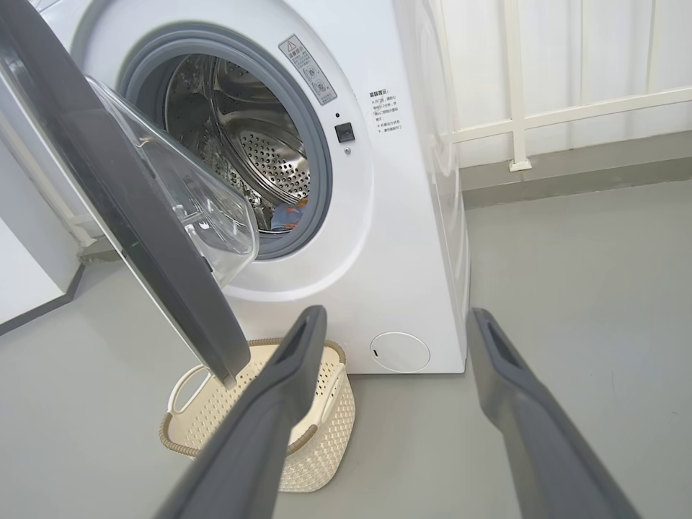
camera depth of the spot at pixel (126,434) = 0.789 meters.
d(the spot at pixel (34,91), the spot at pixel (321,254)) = 0.388 meters.
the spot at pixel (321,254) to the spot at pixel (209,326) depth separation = 0.273 meters.
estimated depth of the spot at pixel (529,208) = 1.081 meters.
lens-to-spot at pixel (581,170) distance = 1.022 meters.
